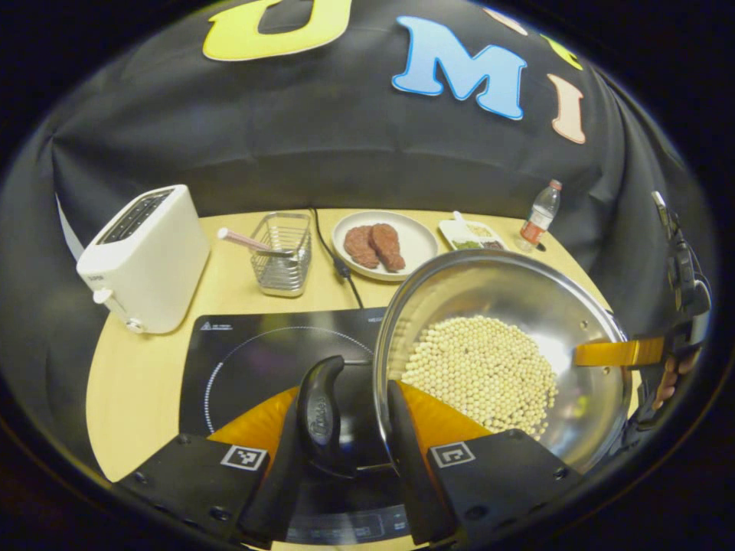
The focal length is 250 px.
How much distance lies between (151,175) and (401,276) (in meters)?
0.58

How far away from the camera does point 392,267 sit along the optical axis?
0.36m

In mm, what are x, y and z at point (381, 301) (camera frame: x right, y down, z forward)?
(20, 39, 329)

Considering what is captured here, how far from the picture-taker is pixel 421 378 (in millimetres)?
187

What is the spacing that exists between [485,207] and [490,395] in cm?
54.5

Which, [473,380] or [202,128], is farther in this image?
[202,128]

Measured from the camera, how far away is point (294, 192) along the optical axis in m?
0.49

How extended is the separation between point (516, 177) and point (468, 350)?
0.54 meters

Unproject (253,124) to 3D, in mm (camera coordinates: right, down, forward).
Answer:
(-207, -331, 343)

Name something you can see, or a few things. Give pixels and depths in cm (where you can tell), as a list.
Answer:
- plate (417, 240): 42.8 cm
- black cord (337, 261)
- white toaster (145, 255)
- wire basket (283, 260)
- black induction cooktop (252, 360)
- steel pot (506, 284): 23.6 cm

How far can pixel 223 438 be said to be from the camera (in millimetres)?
67

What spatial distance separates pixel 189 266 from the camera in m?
0.29

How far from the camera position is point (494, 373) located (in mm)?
199

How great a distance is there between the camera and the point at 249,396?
0.618 ft

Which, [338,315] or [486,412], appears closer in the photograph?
[486,412]

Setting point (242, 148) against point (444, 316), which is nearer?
point (444, 316)

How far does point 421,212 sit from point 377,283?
300 mm

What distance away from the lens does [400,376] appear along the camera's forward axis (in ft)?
0.60
